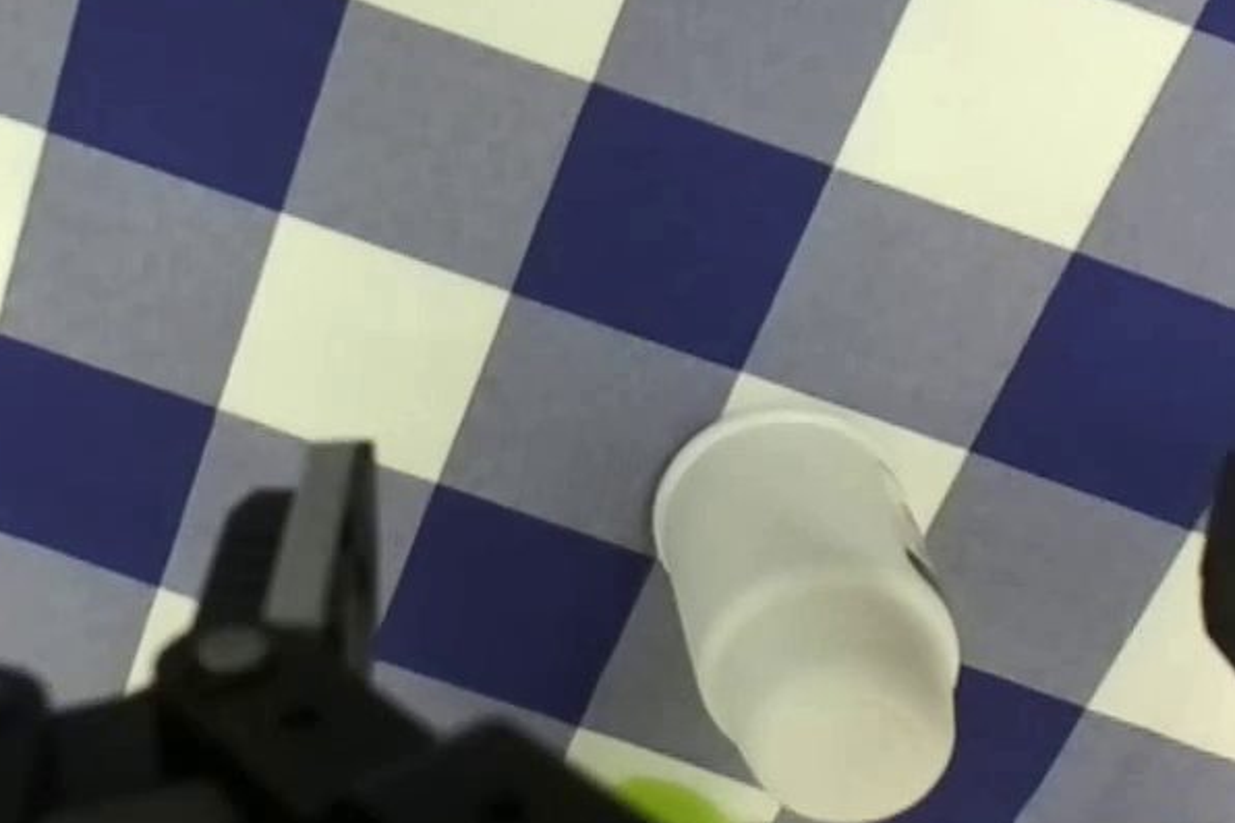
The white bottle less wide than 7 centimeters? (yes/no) yes
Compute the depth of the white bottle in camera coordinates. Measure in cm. 22.5 centimeters
